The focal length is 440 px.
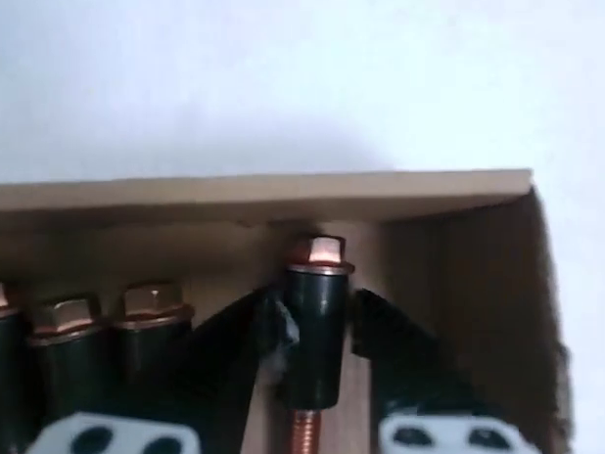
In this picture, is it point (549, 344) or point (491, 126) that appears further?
point (491, 126)

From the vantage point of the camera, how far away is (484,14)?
0.14 metres

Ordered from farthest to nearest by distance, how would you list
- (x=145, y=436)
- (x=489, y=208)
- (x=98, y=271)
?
(x=98, y=271) → (x=489, y=208) → (x=145, y=436)

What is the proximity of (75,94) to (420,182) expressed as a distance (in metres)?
0.10

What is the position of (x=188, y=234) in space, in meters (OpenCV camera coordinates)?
(-0.033, 0.002, 0.129)

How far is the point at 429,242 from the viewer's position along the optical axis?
0.442 feet

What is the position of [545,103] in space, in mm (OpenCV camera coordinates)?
(77, -39, 139)

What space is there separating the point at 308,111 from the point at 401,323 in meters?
0.07

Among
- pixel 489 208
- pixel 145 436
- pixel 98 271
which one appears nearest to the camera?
pixel 145 436

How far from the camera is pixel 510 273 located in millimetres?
96

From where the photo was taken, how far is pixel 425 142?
13.6 cm

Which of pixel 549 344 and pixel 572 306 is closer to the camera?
pixel 549 344

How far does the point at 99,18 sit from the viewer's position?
13.0cm

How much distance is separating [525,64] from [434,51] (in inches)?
1.16

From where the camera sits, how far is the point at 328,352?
117 millimetres

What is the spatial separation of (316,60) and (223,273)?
70 mm

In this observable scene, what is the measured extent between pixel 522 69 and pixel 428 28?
33mm

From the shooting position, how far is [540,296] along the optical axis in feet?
0.29

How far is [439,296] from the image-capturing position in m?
0.13

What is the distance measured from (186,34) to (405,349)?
0.11 m

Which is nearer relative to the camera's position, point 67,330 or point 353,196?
point 353,196

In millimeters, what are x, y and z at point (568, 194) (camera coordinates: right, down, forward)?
(84, -10, 139)

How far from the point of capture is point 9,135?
0.13m
